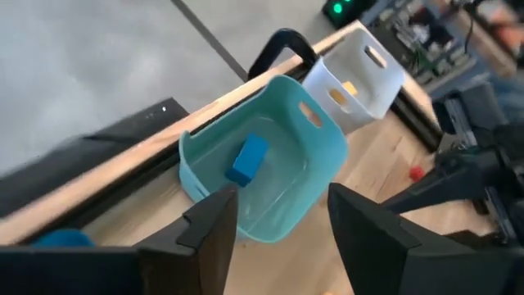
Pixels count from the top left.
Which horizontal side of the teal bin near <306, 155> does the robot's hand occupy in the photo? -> left
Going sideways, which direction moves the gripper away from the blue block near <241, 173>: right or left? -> right
